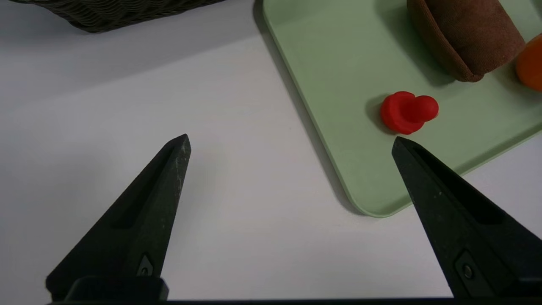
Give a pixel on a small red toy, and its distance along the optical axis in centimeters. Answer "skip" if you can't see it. (407, 111), 27.3 centimeters
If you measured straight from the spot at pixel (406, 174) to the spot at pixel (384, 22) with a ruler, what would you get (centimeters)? The Euclidean distance from the spot at pixel (406, 174) to the spot at pixel (384, 22) measures 28.0 centimeters.
